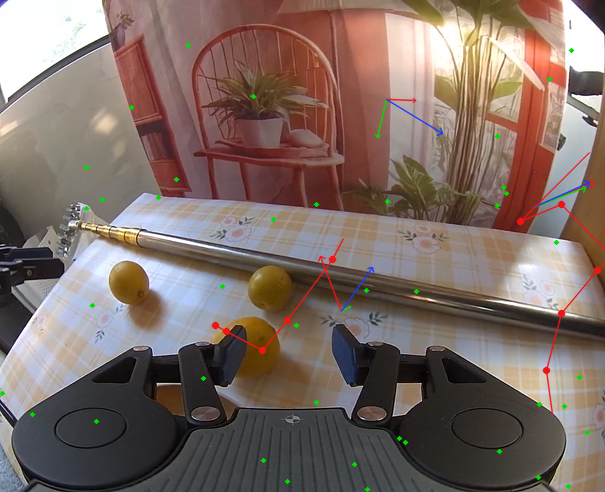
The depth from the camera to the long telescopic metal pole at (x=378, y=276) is 28 cm.
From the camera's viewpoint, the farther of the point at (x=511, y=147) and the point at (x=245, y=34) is the point at (x=245, y=34).
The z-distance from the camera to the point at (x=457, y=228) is 37 cm.
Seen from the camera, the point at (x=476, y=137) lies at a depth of 45 cm.
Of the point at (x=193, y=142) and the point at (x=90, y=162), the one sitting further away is the point at (x=90, y=162).
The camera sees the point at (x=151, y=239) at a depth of 40 cm.
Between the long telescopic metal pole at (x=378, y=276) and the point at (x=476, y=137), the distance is 43 cm.
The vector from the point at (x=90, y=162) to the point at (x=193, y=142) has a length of 67 cm.
